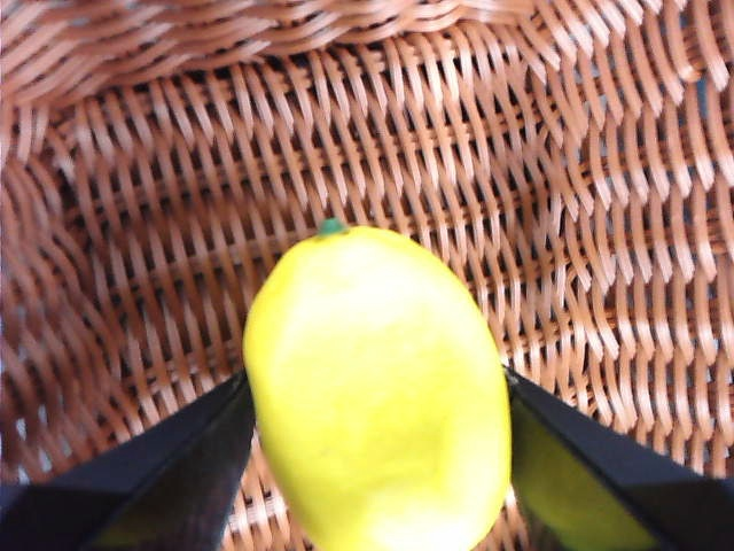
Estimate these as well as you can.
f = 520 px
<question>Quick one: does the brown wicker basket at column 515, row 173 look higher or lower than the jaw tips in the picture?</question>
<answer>higher</answer>
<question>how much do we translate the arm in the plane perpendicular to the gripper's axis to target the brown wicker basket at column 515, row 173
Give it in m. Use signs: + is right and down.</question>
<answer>+0.042, -0.045</answer>
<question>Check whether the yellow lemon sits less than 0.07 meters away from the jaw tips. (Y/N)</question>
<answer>Y</answer>
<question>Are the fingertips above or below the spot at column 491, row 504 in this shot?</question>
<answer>above</answer>
